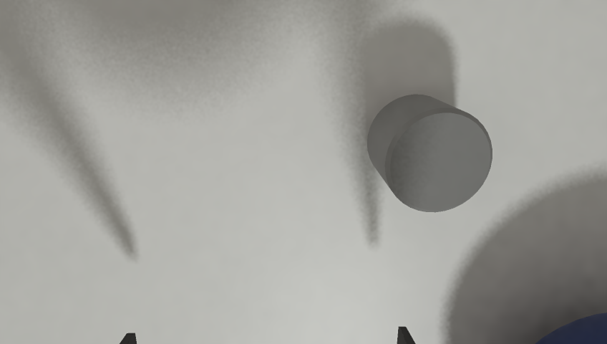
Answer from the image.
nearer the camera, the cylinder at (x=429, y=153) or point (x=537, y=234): The cylinder at (x=429, y=153)
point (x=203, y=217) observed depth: 17 centimetres
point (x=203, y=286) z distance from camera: 18 centimetres
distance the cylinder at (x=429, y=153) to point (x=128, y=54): 10 centimetres
